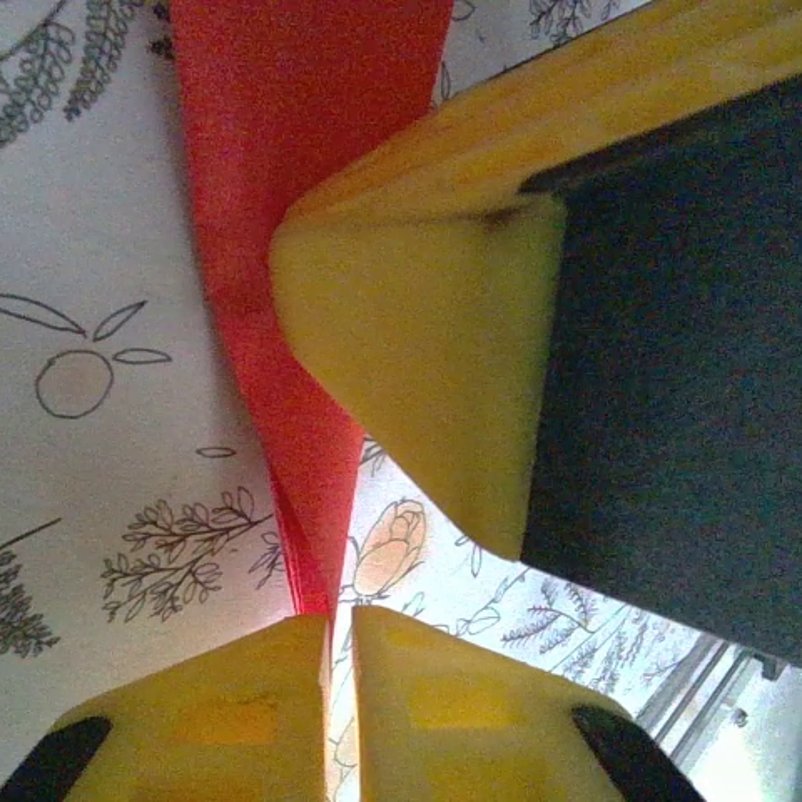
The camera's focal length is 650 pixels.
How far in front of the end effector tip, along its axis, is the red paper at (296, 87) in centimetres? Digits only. 1.6
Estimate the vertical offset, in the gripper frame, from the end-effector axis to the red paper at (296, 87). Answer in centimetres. up by 7.2
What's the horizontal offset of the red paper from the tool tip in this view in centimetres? left by 0.6
